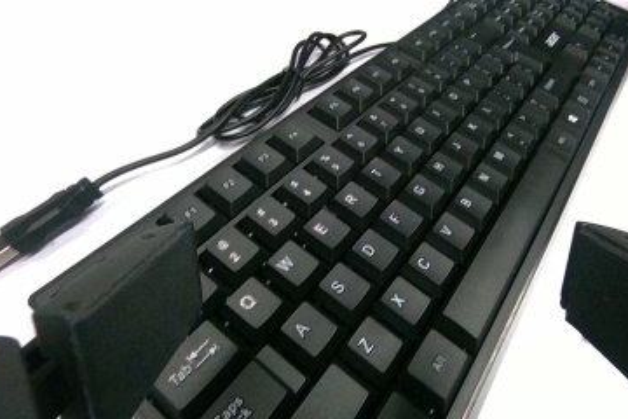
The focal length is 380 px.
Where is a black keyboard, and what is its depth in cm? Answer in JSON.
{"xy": [374, 219], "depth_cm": 15.5}
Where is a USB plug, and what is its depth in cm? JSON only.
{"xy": [32, 229], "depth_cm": 13.9}
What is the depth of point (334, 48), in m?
0.252
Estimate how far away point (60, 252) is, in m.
0.145
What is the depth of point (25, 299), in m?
0.132
